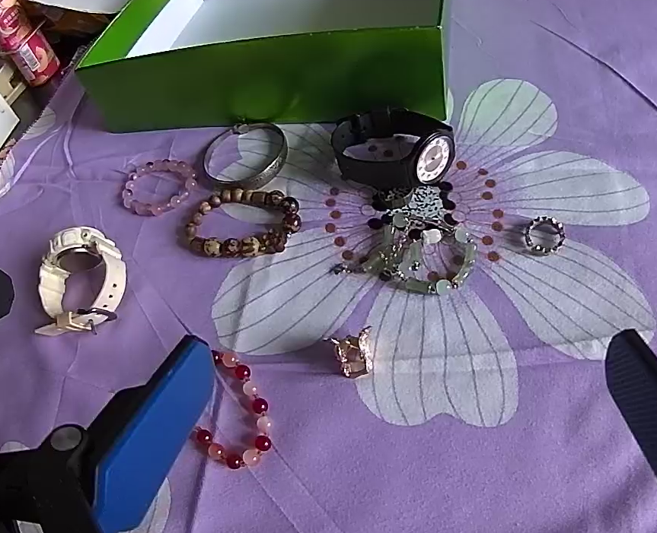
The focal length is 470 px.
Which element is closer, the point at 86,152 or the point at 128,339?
the point at 128,339

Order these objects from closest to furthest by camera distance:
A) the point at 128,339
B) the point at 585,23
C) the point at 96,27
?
the point at 128,339, the point at 585,23, the point at 96,27

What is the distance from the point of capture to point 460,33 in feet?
1.074

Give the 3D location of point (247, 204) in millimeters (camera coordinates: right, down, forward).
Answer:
(-51, -37, 286)

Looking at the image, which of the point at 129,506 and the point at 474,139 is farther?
the point at 474,139

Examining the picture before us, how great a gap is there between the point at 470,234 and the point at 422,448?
0.115 m

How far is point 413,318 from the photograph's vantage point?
0.227m

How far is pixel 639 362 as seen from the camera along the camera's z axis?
82 millimetres

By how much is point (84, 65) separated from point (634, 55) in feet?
1.413

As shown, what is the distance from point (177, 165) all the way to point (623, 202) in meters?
0.291

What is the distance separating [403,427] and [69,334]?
0.707 feet

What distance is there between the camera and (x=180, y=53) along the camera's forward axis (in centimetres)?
26.9

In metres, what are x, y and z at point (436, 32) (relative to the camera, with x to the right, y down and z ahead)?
(0.055, -0.125, 0.223)

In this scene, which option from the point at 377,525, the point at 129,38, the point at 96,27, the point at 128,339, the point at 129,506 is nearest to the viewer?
the point at 129,506

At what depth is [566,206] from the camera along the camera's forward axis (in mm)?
234

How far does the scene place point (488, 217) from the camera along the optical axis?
243mm

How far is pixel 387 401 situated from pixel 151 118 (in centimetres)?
26.7

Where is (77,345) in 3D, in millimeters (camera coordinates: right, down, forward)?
(-162, 54, 267)

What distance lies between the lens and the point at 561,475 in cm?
17.3

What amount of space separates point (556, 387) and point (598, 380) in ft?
0.069

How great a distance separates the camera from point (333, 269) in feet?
0.826

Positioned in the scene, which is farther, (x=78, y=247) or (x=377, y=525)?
(x=78, y=247)

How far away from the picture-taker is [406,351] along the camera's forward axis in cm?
22.0
